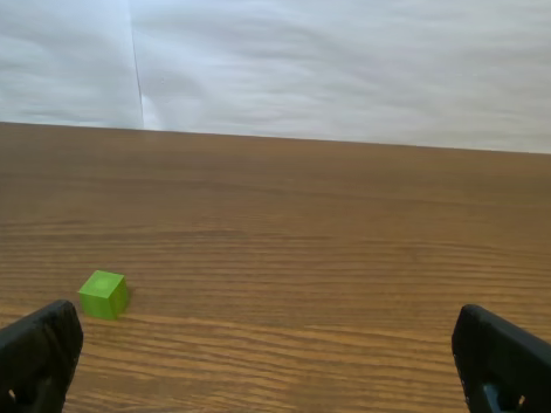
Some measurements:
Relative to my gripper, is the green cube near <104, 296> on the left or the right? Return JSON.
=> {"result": "left"}
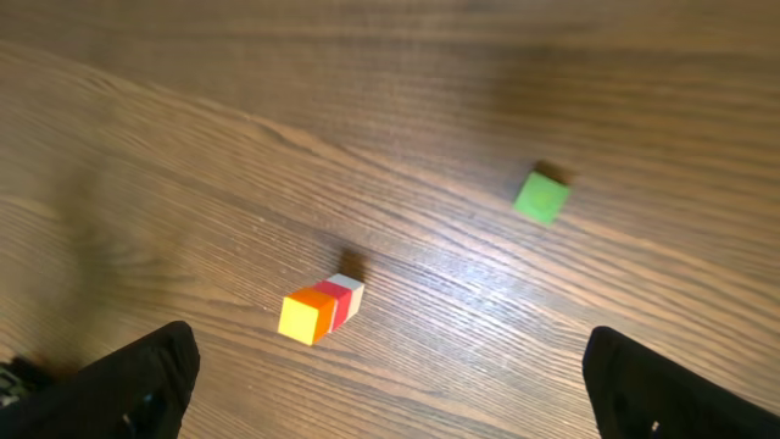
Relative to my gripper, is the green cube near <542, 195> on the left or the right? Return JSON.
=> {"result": "right"}
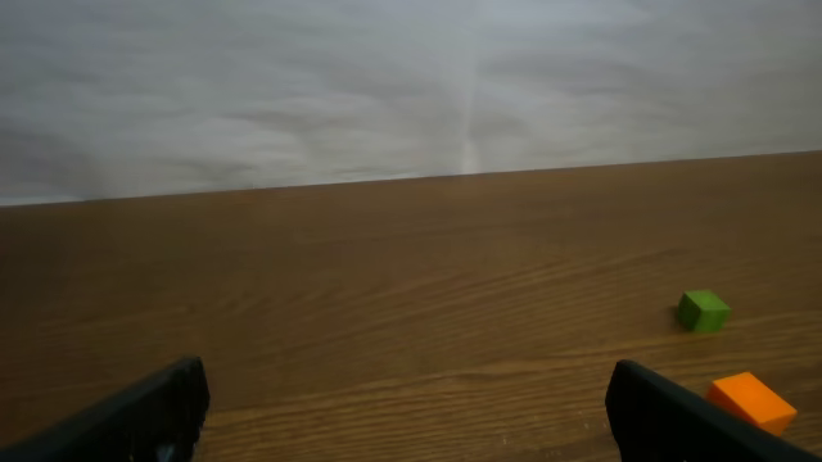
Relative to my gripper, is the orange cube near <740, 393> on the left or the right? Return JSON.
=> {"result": "right"}
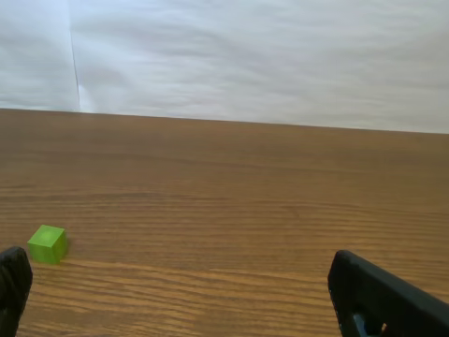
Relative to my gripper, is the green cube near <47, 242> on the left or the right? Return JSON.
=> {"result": "left"}
